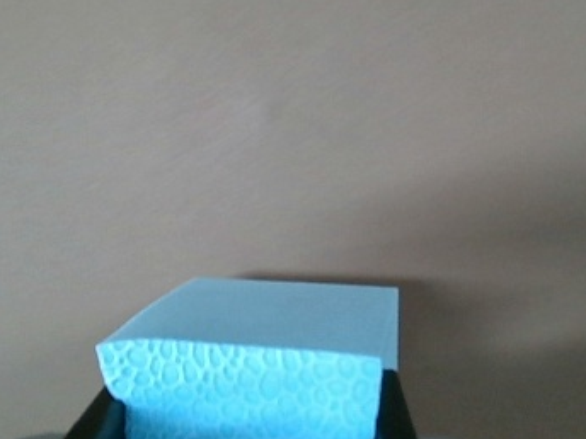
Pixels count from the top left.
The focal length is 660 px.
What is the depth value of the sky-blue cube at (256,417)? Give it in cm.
14.1 cm
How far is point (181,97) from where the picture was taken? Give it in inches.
8.6 in
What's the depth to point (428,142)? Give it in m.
0.203 m
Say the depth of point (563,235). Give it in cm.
19.8 cm
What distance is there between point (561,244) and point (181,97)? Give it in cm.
12.9 cm
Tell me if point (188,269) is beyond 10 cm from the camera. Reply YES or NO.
YES
